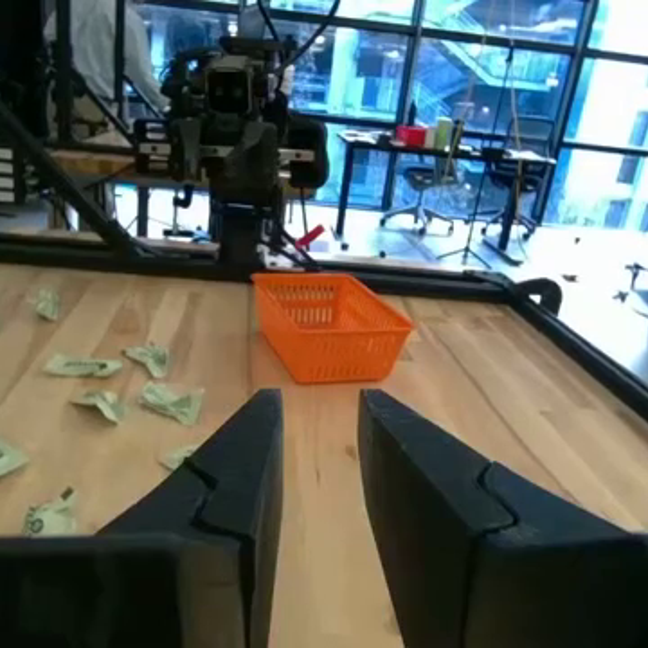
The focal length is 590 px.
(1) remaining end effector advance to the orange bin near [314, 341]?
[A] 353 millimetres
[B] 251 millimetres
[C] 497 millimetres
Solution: A
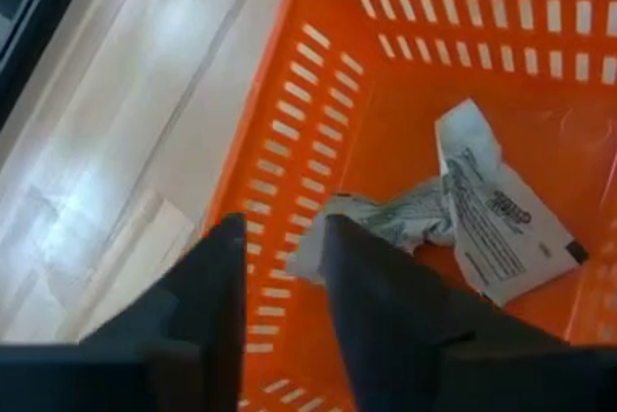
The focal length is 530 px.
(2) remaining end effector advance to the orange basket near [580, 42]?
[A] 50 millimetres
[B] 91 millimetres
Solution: A
